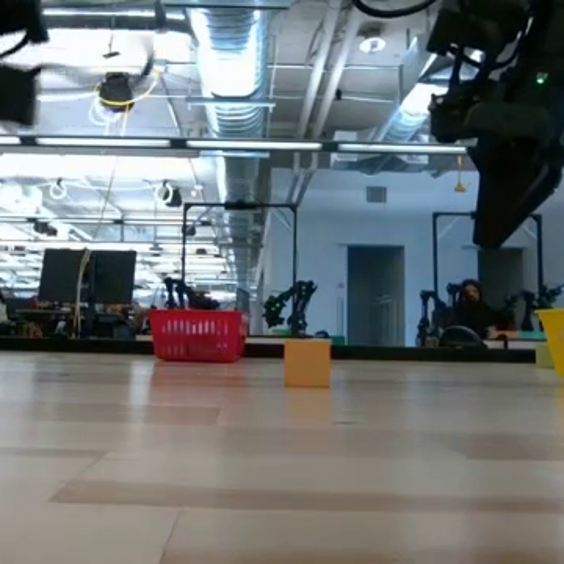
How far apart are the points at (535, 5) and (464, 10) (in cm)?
7.0
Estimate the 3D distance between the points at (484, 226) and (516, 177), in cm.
4.3
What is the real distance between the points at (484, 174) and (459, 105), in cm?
6.3
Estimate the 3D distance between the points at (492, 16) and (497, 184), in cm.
13.3
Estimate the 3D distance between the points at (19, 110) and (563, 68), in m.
0.435
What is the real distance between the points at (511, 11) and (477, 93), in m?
0.062
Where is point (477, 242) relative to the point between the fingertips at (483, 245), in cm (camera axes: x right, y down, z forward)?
-1.7, -0.1, -2.5
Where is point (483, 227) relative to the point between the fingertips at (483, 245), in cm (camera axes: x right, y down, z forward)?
-1.4, -1.2, -3.1
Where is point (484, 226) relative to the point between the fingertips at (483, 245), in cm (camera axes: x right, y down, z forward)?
-1.4, -1.3, -3.2
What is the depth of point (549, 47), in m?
0.399
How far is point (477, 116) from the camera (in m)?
0.367
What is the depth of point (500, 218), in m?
0.408
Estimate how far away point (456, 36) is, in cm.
42.6
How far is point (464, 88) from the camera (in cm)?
42.1
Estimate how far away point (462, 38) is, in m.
0.426
